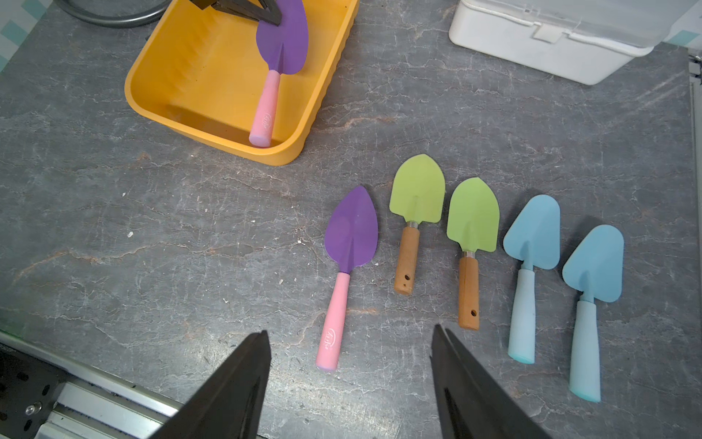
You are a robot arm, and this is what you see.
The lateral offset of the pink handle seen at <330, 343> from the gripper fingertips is 0.019 meters left.
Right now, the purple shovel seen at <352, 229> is 0.245 meters from the gripper tips.
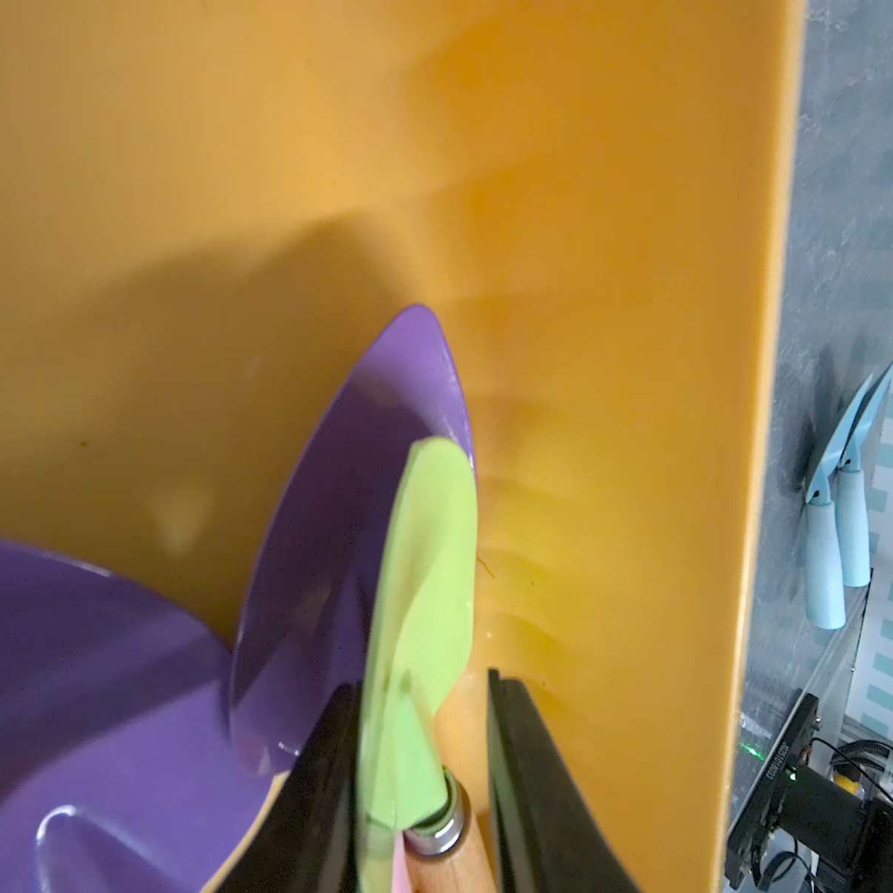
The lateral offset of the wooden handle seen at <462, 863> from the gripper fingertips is 0.011 meters right.
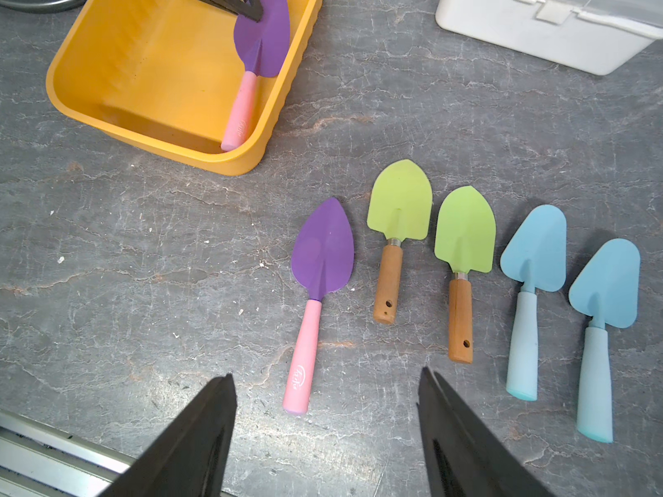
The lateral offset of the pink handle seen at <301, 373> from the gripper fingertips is 0.022 meters left.
